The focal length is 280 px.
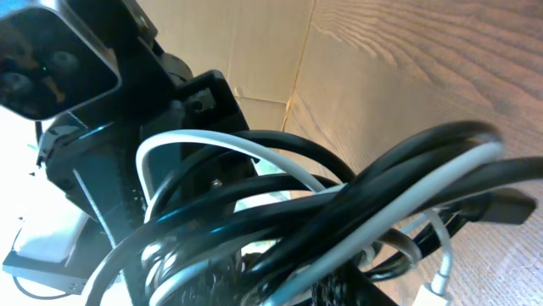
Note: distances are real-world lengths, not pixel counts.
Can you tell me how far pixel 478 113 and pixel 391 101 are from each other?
13.8 cm

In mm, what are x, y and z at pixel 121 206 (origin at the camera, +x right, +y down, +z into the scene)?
(-58, 22, 108)

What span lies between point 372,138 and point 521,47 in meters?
0.21

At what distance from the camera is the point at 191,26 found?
77.9 cm

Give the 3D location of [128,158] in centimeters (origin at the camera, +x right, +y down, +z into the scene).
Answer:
(-6.1, 0.3, 11.9)

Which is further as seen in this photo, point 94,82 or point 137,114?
point 137,114

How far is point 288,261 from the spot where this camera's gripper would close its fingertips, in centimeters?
2.9

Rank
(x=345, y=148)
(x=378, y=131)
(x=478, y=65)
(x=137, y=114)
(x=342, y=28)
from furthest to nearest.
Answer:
(x=342, y=28) → (x=345, y=148) → (x=378, y=131) → (x=478, y=65) → (x=137, y=114)

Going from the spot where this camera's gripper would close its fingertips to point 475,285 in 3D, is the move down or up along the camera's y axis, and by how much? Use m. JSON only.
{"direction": "down", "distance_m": 0.079}

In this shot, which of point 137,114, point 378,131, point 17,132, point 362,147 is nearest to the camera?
point 137,114

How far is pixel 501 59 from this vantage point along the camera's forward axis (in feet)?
0.76

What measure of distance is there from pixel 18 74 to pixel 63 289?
1.152 ft

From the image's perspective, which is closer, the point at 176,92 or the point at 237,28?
the point at 176,92

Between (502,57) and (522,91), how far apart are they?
1.47 inches

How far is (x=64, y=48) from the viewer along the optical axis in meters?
0.09

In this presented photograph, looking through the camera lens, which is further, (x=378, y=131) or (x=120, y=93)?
(x=378, y=131)

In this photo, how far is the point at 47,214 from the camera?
0.28m

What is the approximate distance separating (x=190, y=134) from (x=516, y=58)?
26.8 cm

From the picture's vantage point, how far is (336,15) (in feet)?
2.01

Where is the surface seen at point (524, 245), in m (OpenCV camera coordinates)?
(0.187, 0.068, 0.200)

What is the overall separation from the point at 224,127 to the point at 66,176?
7.5cm

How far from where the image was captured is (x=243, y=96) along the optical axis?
0.90 meters

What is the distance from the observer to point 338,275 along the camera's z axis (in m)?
0.07

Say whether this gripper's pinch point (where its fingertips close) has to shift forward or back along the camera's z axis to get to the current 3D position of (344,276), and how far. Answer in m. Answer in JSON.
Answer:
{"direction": "back", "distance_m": 0.031}

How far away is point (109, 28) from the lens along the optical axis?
0.11 meters

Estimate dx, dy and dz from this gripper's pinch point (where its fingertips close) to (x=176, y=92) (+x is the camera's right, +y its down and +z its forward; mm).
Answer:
(-47, -65, 45)

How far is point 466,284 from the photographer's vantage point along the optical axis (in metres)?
0.24
